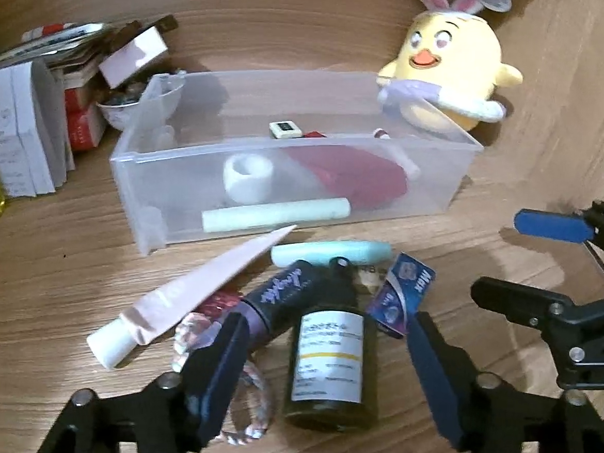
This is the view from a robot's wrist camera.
[request] Which has less clearance from the photo's top edge, the dark bottle at <333, 364> or the white tape roll?
[reply] The white tape roll
[request] Would a student be correct in claiming the camera is closer to the white tape roll than to the dark bottle at <333, 364>?
[reply] No
[request] Moving the dark bottle at <333, 364> and the white tape roll only sideways so that one eclipses the other as seen from the camera, which does the eclipsing, the dark bottle at <333, 364> or the white tape roll?
[reply] The dark bottle
